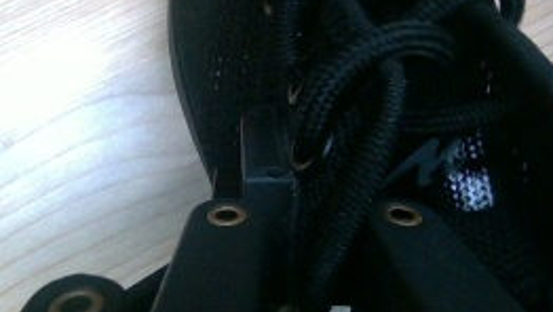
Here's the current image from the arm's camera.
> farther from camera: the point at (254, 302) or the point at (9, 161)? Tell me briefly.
The point at (9, 161) is deeper.
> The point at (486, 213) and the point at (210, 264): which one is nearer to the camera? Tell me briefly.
It looks like the point at (210, 264) is nearer.
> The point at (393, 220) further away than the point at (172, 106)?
No.
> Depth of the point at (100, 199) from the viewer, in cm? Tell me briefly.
I'd say 16.6 cm.
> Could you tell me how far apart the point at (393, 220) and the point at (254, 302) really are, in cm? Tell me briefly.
Around 3.0 cm, point to point.
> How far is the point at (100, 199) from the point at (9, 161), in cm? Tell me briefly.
Somewhere around 3.9 cm.
